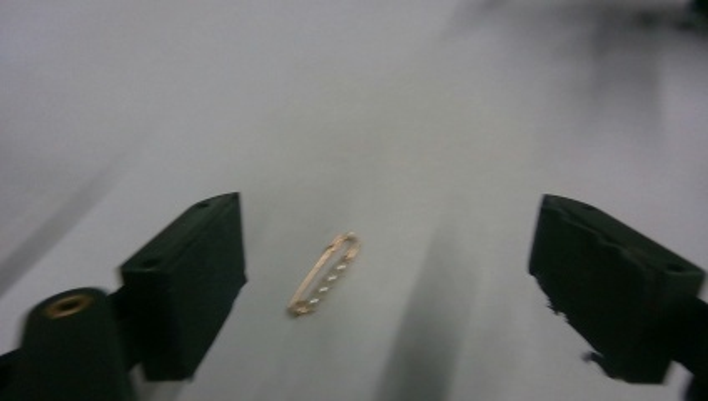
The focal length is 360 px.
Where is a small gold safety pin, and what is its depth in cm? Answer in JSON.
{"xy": [303, 304], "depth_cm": 13.8}
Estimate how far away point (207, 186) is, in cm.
16.6
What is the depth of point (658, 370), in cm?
6.9
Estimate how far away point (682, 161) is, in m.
0.201
